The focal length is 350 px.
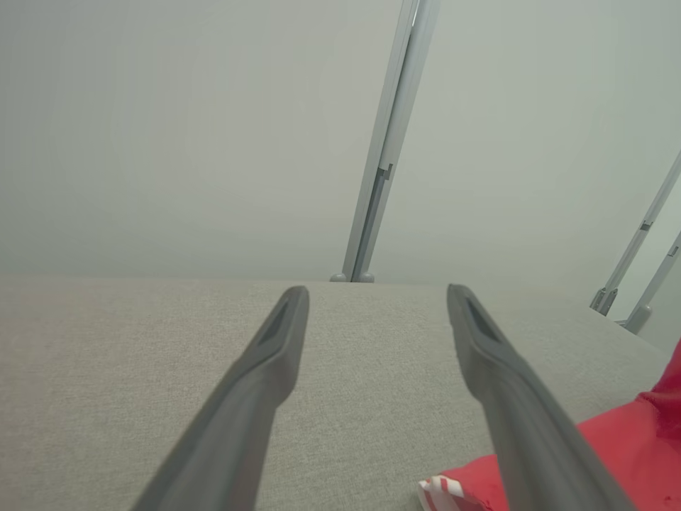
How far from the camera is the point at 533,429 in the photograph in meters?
0.058

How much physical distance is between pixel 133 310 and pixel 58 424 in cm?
13.4

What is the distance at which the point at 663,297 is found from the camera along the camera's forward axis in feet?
3.040

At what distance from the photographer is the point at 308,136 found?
653 millimetres

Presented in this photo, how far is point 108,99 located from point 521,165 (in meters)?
0.815

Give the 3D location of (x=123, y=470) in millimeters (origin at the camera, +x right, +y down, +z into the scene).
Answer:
(-121, 120, 199)

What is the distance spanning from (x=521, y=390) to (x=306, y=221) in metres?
0.668

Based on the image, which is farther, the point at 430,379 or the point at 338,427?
the point at 430,379

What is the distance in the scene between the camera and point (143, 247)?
2.121 ft

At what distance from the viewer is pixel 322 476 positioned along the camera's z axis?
0.693 feet

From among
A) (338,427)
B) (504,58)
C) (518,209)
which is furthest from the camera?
(518,209)

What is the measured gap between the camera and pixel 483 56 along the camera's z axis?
0.681 meters

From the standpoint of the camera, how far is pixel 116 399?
24.1 centimetres

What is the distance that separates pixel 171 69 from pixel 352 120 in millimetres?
296

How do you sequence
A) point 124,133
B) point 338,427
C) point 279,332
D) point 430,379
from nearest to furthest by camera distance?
point 279,332 → point 338,427 → point 430,379 → point 124,133

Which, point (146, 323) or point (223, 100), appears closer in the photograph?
point (146, 323)

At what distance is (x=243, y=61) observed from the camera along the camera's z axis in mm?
575

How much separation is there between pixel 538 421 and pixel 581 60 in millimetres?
964

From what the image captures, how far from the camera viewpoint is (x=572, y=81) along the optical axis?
2.447ft

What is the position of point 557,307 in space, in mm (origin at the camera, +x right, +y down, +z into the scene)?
(369, 89, 550)

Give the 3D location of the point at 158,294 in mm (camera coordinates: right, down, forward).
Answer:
(-185, 41, 378)

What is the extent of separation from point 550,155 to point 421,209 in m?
0.365

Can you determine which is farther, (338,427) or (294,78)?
(294,78)
